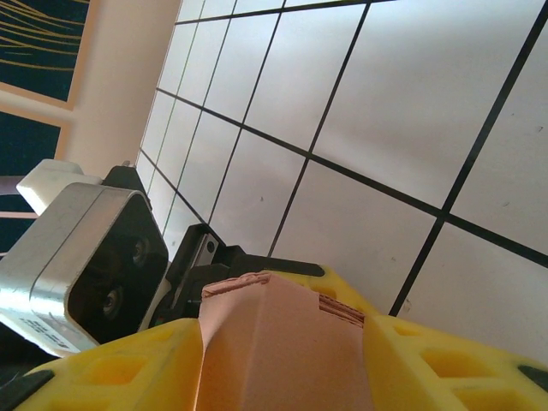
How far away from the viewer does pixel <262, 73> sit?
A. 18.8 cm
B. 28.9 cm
B. 28.9 cm

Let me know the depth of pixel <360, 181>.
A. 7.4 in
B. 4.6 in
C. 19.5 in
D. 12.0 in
A. 7.4 in

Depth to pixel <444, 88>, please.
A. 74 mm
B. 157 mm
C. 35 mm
B. 157 mm

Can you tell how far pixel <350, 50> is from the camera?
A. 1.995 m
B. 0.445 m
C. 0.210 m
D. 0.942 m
C. 0.210 m

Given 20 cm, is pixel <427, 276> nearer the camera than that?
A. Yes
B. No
A. Yes

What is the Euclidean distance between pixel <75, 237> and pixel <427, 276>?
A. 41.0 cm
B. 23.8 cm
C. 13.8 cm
C. 13.8 cm

